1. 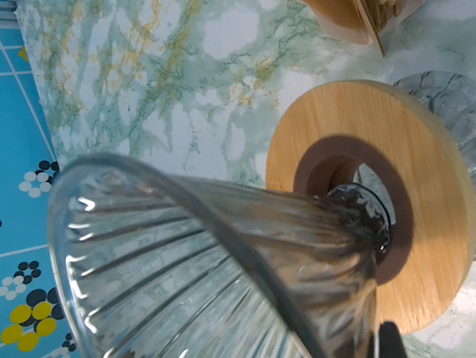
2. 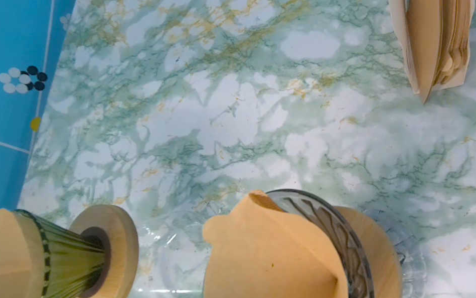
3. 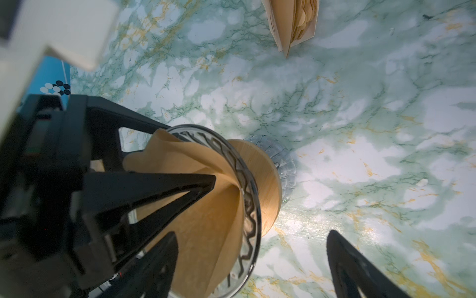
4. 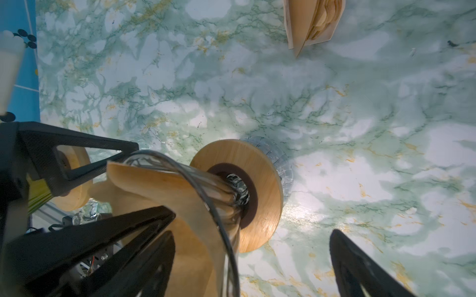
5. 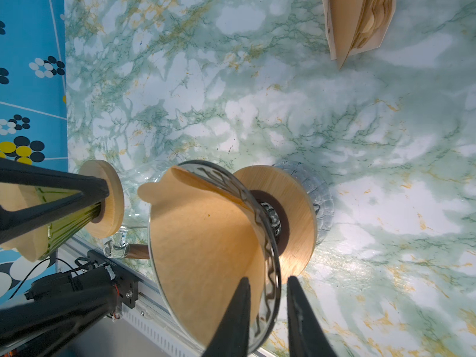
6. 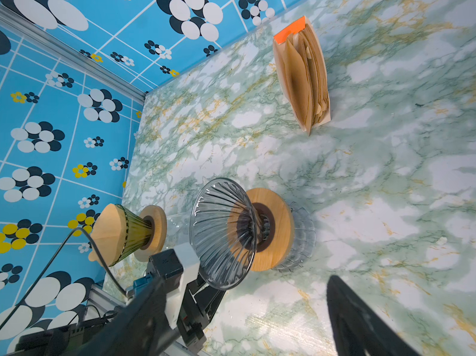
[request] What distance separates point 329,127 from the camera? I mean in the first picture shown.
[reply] 14.3 cm
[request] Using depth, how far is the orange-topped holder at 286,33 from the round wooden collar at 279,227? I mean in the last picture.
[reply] 27.9 cm
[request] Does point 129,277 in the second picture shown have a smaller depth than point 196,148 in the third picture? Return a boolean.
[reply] false
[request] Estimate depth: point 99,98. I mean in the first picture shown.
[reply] 60.0 cm
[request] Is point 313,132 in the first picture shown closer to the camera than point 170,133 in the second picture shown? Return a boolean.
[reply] true
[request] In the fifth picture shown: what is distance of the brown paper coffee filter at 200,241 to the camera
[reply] 16.1 cm
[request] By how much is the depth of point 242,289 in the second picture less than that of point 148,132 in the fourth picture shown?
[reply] 11.7 cm
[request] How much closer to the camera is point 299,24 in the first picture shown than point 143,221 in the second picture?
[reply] 26.5 cm
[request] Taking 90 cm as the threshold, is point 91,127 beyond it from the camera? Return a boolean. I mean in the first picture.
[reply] false
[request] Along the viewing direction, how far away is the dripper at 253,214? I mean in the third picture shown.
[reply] 9.3 cm
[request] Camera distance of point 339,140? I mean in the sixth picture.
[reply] 32.5 cm
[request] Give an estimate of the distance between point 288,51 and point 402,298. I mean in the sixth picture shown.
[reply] 35.6 cm
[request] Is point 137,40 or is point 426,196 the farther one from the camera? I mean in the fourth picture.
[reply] point 137,40
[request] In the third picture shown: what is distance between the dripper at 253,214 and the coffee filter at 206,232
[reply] 6.7 cm
